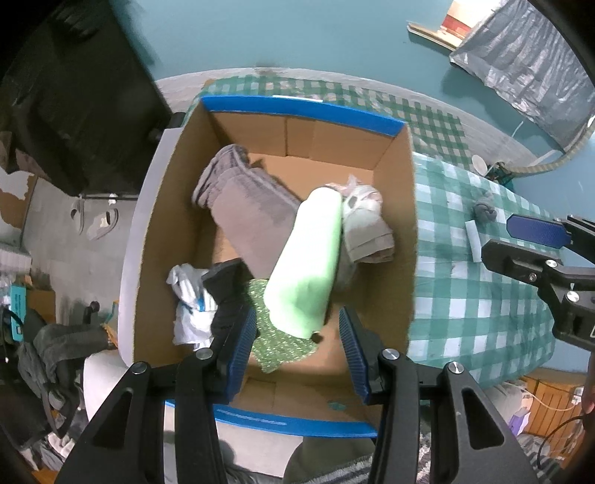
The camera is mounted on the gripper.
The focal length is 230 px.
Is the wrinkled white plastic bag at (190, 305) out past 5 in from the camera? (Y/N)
Y.
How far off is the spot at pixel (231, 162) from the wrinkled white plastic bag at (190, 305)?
About 16 cm, straight-line.
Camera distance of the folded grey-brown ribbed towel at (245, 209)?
Looks like 22 cm.
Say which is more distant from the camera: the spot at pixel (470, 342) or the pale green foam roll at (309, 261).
The spot at pixel (470, 342) lies farther out.
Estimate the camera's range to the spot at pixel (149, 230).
It's roughly 17 cm from the lens.
